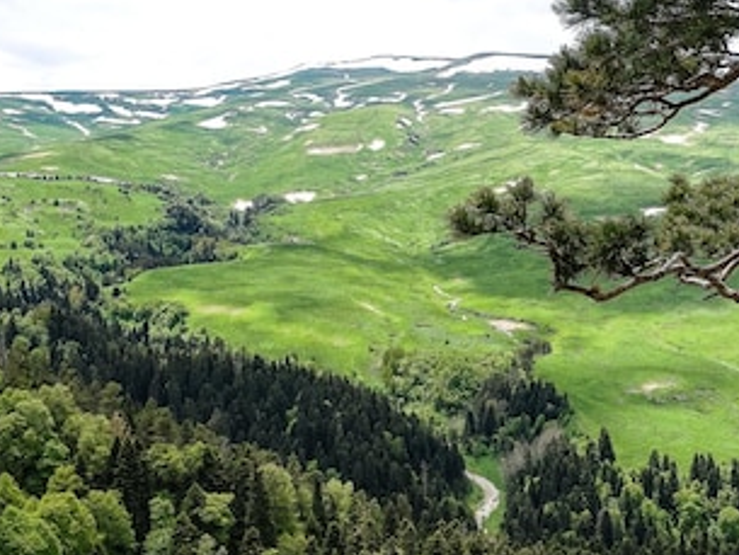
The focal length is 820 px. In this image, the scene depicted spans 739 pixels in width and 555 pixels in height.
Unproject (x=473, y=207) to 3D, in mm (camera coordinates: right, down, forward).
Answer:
(1974, -1315, 15061)

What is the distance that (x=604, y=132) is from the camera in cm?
1487

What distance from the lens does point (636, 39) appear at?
40.8 feet

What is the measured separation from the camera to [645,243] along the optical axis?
1499 cm

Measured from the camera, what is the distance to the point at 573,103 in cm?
1395

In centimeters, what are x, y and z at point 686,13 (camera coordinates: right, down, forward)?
(497, -415, 1213)

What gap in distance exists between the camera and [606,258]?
48.5 ft

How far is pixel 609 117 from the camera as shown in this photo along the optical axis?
14.4m

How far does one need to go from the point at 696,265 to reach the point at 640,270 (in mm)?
1020

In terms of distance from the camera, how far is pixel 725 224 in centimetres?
1444

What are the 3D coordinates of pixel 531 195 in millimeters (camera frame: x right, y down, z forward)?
(3092, -1563, 15144)

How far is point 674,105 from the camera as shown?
13403 millimetres

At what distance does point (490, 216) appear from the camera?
15268mm
